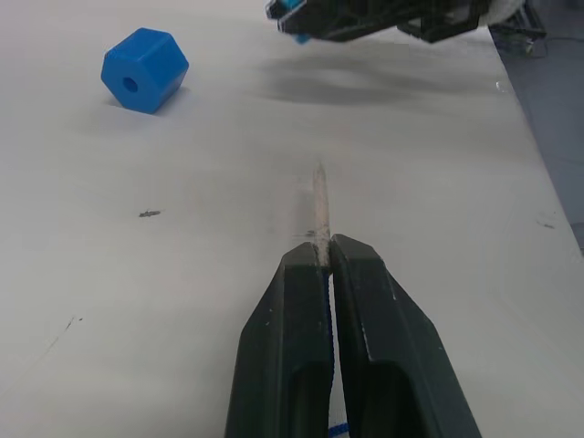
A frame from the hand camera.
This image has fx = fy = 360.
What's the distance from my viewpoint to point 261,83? About 20.4 centimeters.
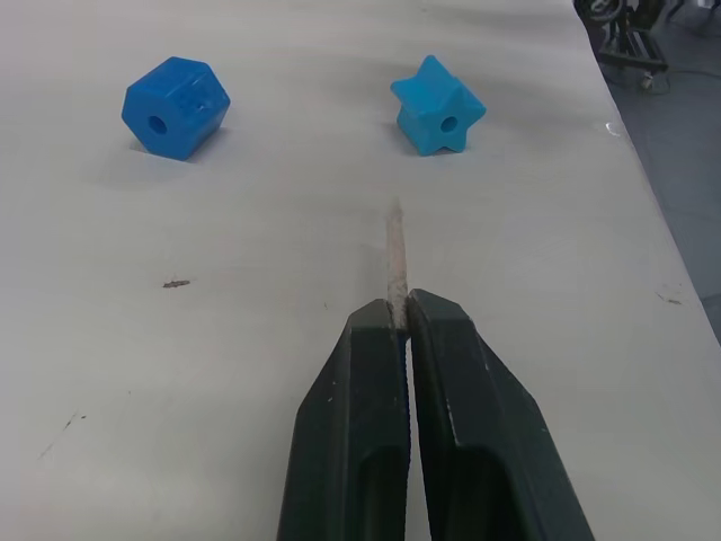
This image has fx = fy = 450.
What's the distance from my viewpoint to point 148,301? About 12.7 centimeters.
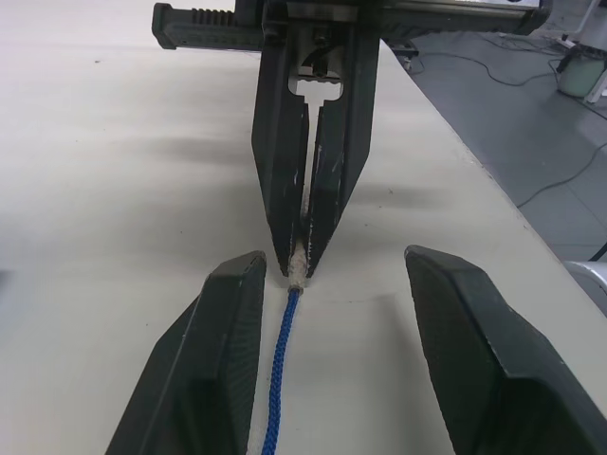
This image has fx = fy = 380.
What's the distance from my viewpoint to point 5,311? About 10.0 centimeters.
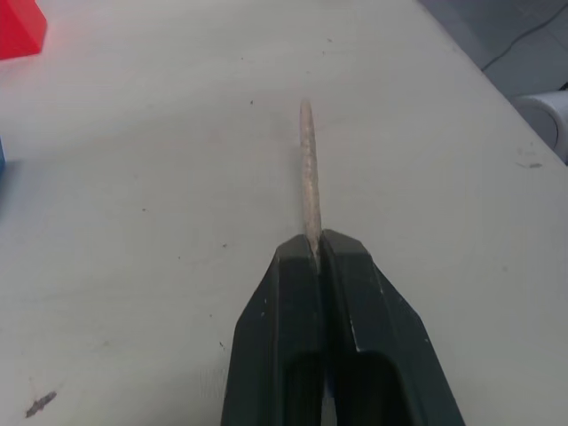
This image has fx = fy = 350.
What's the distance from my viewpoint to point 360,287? About 7.1 centimeters.
